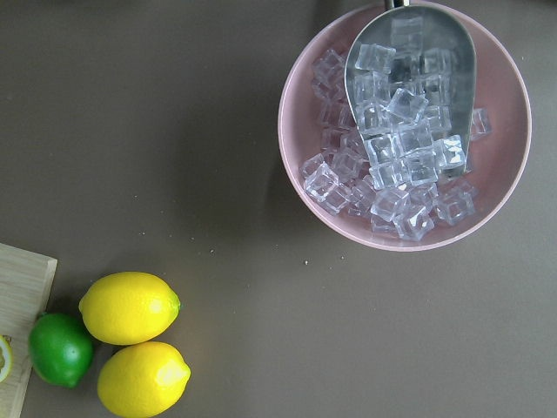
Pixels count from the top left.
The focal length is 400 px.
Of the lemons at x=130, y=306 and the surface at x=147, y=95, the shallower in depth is the lemons at x=130, y=306.
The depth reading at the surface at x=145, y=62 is 17 inches.
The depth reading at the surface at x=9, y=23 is 17 inches.
